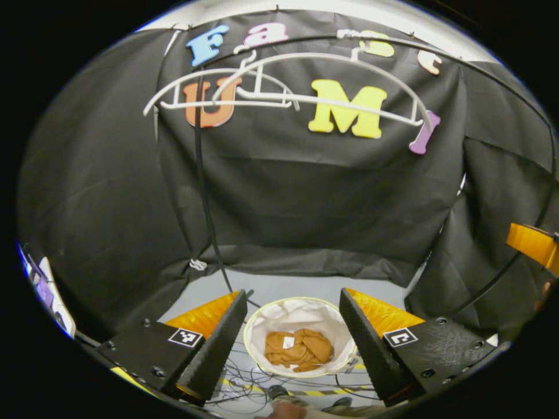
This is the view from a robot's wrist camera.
1. does the laundry hamper at (259, 326) sit further than 30 centimetres away from the lens
Reply YES or NO.
YES
2. 100 centimetres — is the brown clothes at (297, 349) closer than that to the camera? Reply YES or NO.
YES
3. For this image, is the camera closer to the spot at pixel (396, 162) or not, when compared with the spot at pixel (237, 182)? Reply YES or NO.
YES
4. How far away from the viewer does the spot at pixel (266, 266) sit? A rough figure will do.
117 centimetres
5. Does the spot at pixel (241, 201) appear deeper in the image than the spot at pixel (357, 189)? Reply YES or NO.
YES
